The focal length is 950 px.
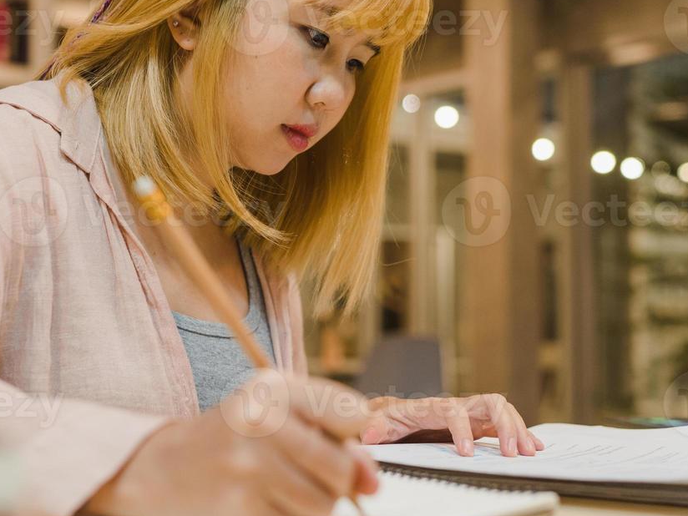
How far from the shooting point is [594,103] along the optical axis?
5377 mm

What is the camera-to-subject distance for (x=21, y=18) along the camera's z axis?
3050mm

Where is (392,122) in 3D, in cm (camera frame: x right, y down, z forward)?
(7, -20, 141)

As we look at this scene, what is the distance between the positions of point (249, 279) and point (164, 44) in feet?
1.12

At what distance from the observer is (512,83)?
16.6 ft

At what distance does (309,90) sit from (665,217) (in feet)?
14.0

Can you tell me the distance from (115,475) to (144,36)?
2.33ft

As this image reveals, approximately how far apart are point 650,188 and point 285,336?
417cm

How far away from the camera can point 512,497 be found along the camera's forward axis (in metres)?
0.62

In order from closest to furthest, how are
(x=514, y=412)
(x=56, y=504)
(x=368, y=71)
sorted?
(x=56, y=504) → (x=514, y=412) → (x=368, y=71)

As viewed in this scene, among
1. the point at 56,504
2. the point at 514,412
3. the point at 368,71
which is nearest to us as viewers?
the point at 56,504

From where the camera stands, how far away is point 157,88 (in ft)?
3.64

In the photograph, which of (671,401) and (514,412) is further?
(671,401)

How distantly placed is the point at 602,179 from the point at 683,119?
1.79 feet

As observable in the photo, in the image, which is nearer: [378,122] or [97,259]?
[97,259]

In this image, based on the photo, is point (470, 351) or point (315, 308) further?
point (470, 351)

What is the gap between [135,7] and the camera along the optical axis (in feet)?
3.60

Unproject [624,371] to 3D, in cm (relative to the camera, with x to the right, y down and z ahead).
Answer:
(152, 61, 523)

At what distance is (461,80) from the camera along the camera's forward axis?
577 centimetres

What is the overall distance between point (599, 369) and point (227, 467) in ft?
16.4

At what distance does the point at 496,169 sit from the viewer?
5.06 metres

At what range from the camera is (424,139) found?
240 inches

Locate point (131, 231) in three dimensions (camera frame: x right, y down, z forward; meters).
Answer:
(-0.22, -0.03, 1.00)
